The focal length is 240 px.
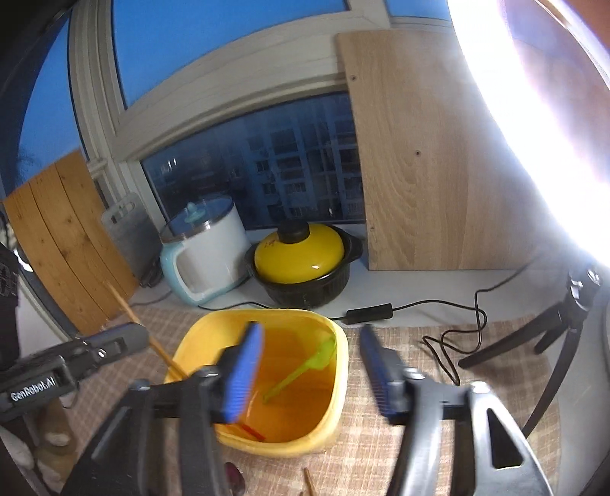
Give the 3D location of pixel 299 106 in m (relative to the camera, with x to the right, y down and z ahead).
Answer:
(-0.015, -0.300, 0.373)

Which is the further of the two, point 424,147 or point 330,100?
point 330,100

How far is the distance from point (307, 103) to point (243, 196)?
269 millimetres

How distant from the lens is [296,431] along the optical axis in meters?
0.223

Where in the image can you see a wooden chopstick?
(163, 355)

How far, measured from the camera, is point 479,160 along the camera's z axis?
258 mm

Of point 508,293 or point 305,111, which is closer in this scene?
point 508,293

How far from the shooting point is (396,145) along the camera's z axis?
29.2 cm

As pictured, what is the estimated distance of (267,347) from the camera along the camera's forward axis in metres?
0.226

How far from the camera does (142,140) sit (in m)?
0.405

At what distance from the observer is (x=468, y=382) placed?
0.704 feet

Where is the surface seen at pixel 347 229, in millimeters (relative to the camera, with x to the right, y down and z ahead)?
(89, -79, 511)

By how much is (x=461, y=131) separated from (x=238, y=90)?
0.370m

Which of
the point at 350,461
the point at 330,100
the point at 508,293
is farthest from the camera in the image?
the point at 330,100

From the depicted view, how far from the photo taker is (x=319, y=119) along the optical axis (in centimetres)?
38.3

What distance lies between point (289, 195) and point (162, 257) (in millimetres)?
299

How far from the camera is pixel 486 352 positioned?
19.6 centimetres

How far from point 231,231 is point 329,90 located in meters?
0.314
